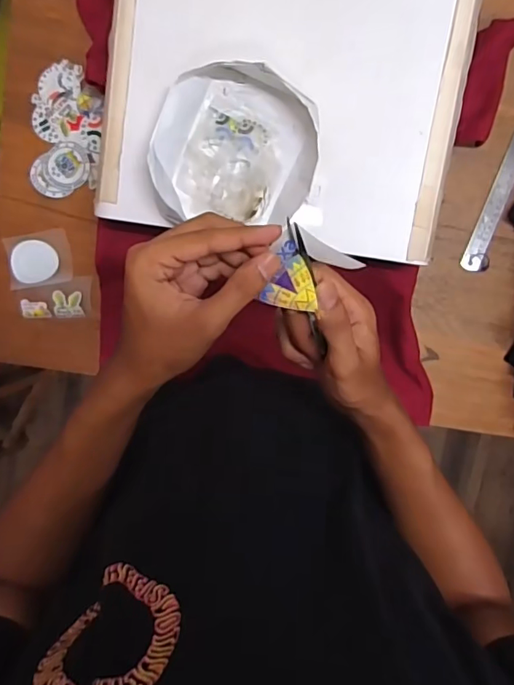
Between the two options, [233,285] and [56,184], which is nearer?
[233,285]

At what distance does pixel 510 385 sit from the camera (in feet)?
2.520

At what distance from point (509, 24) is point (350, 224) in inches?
15.80

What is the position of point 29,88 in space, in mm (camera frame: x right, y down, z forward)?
(-329, -367, 707)

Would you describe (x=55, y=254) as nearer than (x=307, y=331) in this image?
No

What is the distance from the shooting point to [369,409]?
0.381 m

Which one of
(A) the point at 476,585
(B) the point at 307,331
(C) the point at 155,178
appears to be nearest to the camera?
(B) the point at 307,331

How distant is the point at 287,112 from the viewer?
21.72 inches

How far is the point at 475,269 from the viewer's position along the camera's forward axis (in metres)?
0.744

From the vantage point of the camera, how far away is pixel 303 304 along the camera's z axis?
0.334 meters

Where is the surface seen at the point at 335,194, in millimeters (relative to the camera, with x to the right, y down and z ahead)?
(91, -173, 568)

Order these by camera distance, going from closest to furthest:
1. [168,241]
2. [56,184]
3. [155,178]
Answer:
[168,241], [155,178], [56,184]

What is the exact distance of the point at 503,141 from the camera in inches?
28.47

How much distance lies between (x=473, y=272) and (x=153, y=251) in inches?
23.22

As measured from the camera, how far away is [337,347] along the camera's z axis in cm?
34.3

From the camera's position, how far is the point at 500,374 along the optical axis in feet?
2.524

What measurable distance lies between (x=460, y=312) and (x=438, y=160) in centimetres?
27.5

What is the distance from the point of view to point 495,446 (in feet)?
5.351

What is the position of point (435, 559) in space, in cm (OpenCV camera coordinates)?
(15.6, 19.0, 42.8)

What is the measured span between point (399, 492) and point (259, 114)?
426 millimetres

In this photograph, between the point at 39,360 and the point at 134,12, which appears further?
the point at 39,360

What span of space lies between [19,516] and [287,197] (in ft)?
1.370

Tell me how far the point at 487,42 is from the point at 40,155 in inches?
26.19
